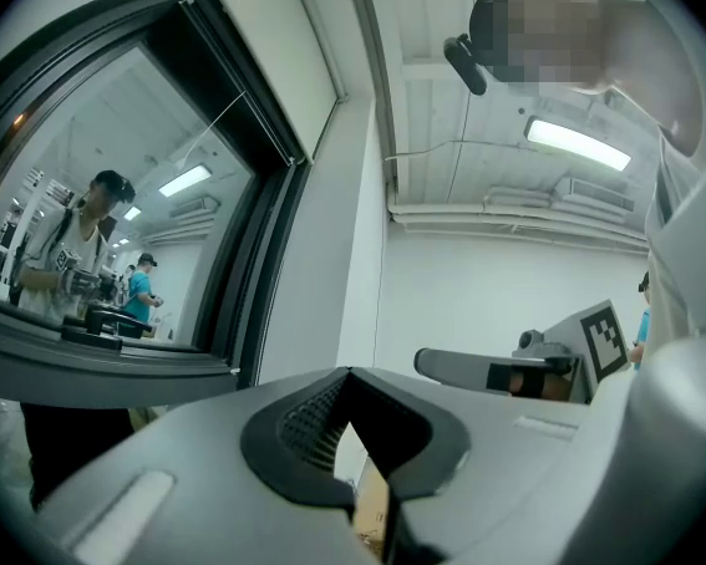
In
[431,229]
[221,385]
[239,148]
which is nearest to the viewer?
[221,385]

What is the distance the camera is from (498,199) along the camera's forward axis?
1.52 meters

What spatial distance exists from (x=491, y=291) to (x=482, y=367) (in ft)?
7.12

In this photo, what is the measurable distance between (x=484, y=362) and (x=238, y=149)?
0.83m

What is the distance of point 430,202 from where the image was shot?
6.572 ft

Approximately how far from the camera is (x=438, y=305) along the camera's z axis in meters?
1.86

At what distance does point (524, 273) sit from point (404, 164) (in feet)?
5.96

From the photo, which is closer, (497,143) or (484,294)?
(497,143)

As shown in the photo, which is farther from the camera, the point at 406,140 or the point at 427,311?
the point at 427,311

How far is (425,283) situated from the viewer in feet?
6.39

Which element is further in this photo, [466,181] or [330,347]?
[466,181]

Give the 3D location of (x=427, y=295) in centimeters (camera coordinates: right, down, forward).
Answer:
(78.9, 14.0, 191.2)

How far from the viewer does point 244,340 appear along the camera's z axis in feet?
1.63

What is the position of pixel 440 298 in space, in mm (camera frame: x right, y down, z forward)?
(916, 166, 1878)

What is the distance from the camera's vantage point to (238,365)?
46.2cm

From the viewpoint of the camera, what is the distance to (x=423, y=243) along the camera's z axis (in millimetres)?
2065

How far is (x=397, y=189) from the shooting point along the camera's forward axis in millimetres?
1735

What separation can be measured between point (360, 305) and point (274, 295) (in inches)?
11.83

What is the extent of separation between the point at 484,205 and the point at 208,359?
86.06 inches

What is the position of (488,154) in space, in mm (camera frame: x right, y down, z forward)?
(1222, -1139, 1276)

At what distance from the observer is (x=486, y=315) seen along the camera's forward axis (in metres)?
1.74

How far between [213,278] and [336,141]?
2.499ft

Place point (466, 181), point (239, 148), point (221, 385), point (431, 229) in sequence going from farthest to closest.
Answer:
point (431, 229) > point (466, 181) > point (239, 148) > point (221, 385)
